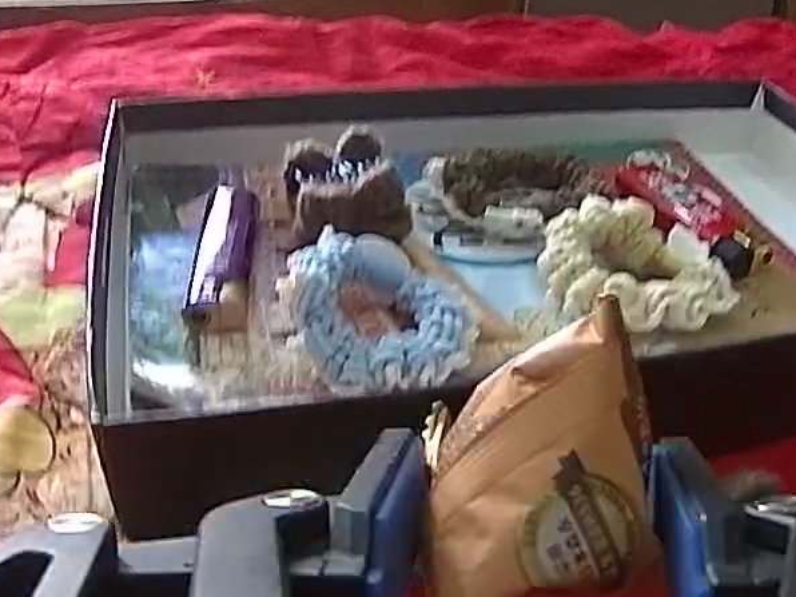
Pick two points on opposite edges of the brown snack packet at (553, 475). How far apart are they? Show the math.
True span ≈ 3.0 cm
Opposite edges: (430, 489), (644, 465)
Span in pixels = √((644 − 430)² + (489 − 465)²) = 215 px
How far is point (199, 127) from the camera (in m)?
0.412
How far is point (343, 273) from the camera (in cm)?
31.9
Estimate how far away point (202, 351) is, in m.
0.303
